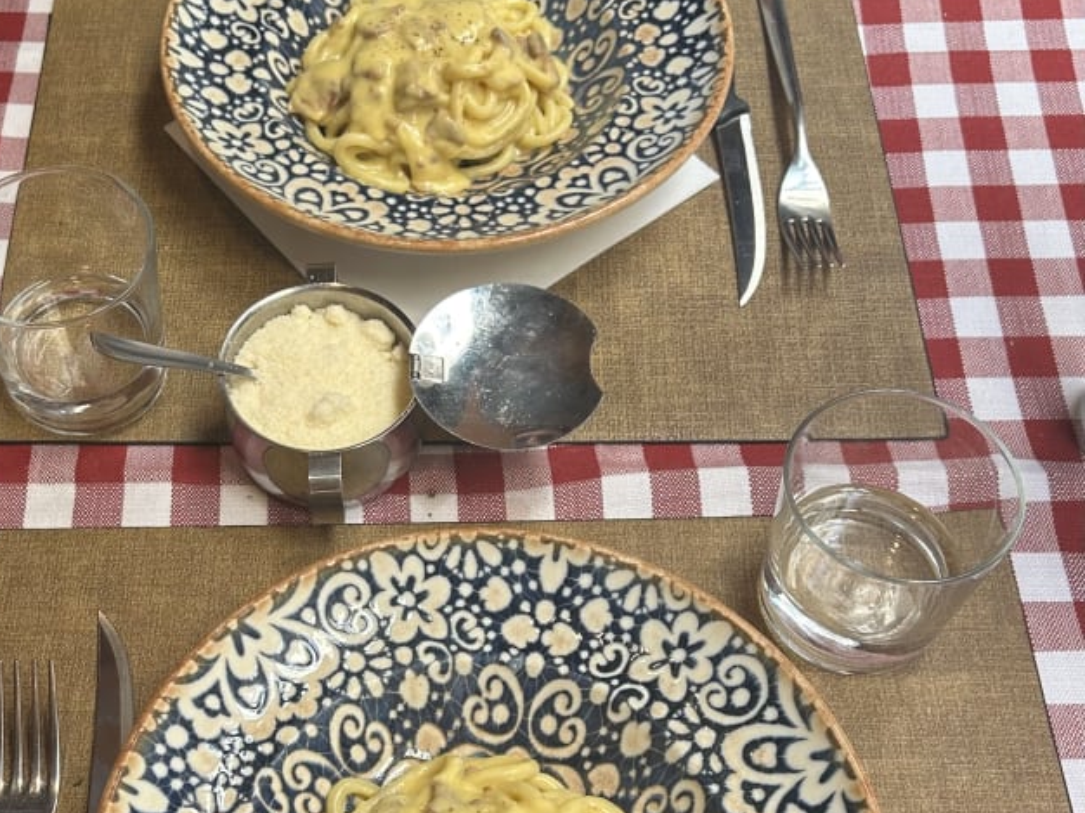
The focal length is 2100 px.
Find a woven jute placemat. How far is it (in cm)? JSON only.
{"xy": [623, 288], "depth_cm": 89.7}
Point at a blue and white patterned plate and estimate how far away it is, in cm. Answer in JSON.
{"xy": [600, 732], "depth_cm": 76.8}
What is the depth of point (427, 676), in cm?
77.5
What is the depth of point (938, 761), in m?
0.779
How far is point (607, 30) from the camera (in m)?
0.951
